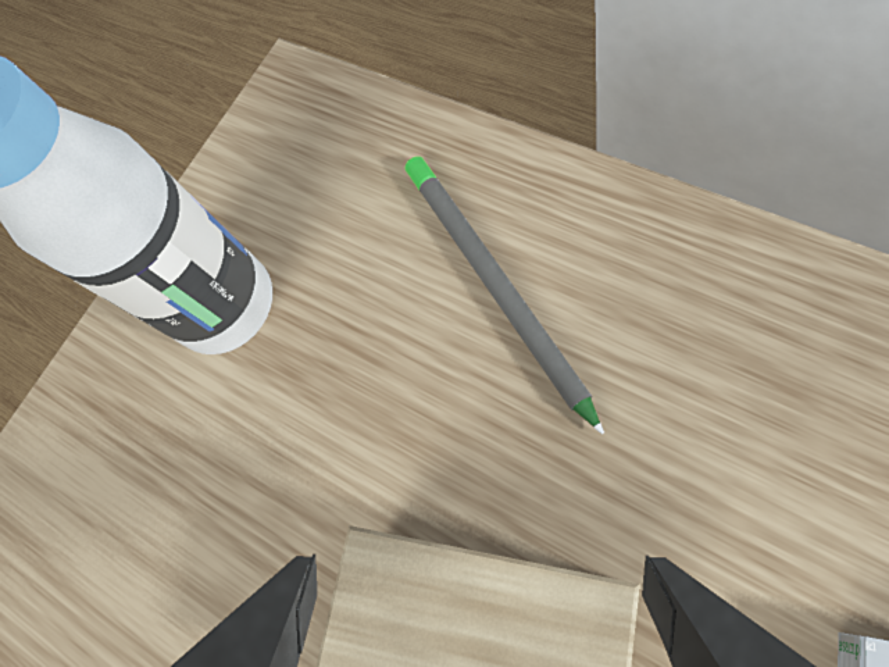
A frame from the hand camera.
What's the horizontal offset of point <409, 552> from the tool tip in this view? Left by 0.018 metres
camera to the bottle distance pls 0.197 metres
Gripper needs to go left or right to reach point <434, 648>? Left
